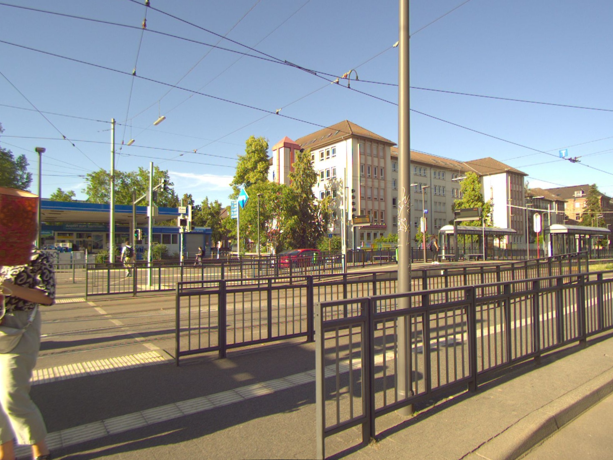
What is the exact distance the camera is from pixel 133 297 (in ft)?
33.0

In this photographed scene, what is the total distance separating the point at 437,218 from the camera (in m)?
79.3

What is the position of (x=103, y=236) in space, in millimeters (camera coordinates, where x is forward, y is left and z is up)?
(46967, 25971, -804)

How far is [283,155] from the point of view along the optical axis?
2422 inches

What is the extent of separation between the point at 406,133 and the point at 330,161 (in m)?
57.1

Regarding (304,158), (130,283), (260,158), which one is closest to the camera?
(130,283)

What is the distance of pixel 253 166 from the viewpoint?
6269cm

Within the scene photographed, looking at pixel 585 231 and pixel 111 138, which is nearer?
pixel 111 138

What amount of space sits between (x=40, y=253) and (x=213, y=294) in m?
8.63

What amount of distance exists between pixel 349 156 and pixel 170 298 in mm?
48680

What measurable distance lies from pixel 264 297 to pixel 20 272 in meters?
8.01

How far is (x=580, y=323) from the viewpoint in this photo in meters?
5.46

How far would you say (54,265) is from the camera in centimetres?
240

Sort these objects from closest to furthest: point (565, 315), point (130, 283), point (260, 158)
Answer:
1. point (565, 315)
2. point (130, 283)
3. point (260, 158)

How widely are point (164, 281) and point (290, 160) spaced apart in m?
50.1

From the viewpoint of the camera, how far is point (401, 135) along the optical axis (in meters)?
3.29

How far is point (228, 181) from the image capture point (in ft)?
207

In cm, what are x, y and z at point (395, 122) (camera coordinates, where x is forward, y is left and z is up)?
(333, -77, 90)

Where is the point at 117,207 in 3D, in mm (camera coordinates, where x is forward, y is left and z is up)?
(33176, 17043, 1985)

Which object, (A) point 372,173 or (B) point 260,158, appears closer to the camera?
(A) point 372,173

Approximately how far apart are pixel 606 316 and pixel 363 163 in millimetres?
52692

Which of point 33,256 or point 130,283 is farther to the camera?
point 130,283

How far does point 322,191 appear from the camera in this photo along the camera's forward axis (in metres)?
60.8
